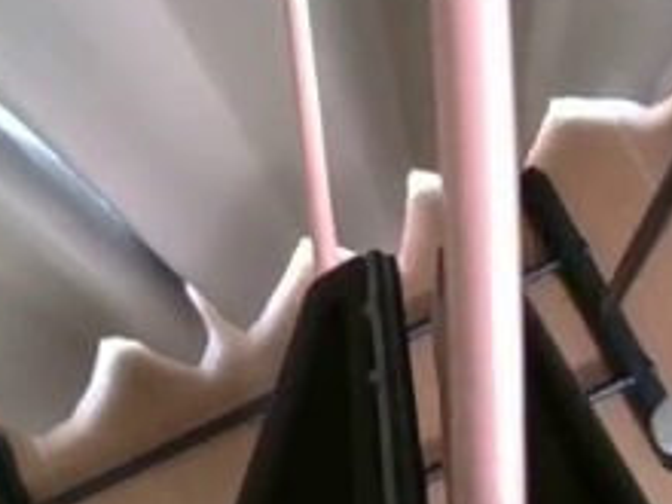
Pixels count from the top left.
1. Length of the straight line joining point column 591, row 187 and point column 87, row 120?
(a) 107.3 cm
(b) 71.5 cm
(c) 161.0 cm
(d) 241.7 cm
b
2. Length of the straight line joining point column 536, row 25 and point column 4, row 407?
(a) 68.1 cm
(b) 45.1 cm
a
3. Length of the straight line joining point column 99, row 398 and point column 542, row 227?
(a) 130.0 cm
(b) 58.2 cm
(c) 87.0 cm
b
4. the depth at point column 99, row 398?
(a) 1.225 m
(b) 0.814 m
a
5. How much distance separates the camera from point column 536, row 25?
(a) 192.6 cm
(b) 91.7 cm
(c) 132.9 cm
b
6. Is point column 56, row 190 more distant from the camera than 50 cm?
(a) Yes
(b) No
a
